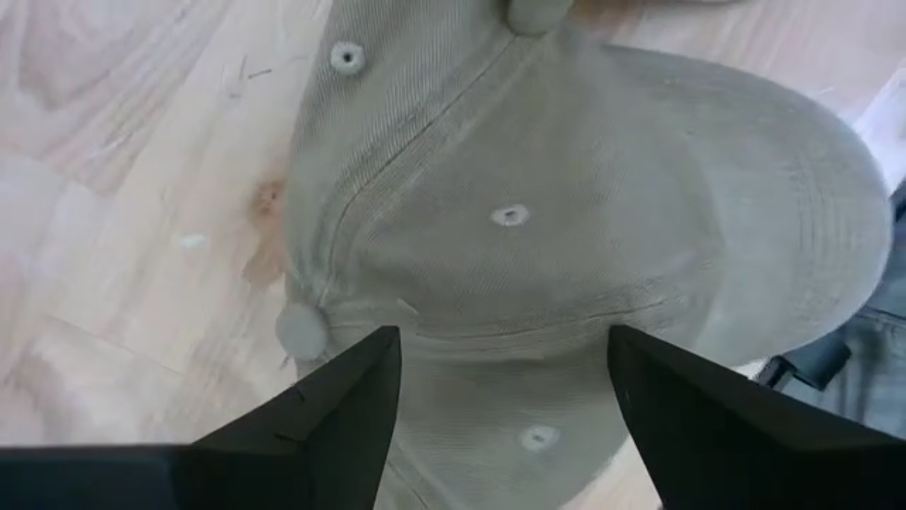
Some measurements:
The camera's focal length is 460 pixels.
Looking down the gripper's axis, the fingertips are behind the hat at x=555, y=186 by 3 cm.
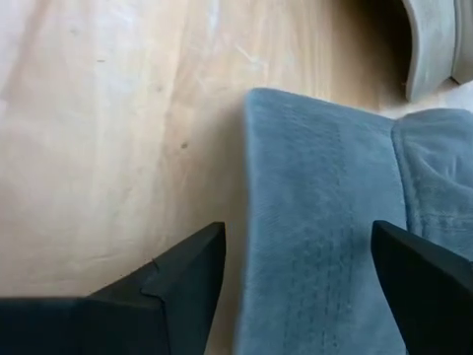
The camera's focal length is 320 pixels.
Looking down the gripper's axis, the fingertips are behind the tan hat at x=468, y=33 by 18 cm.
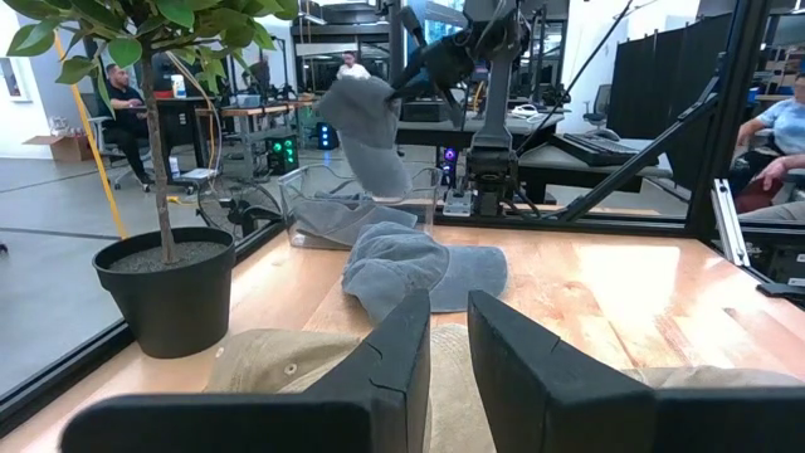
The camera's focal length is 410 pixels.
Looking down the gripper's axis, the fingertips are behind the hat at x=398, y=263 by 33 cm.
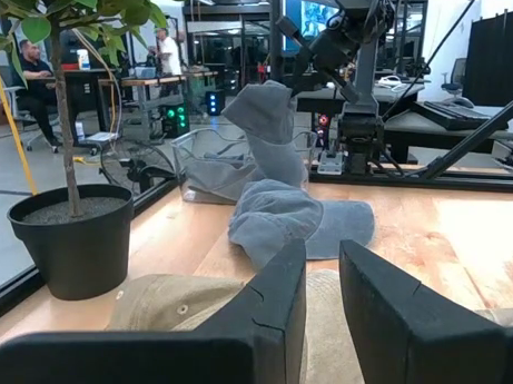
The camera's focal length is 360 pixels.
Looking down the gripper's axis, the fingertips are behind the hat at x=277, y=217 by 33 cm.
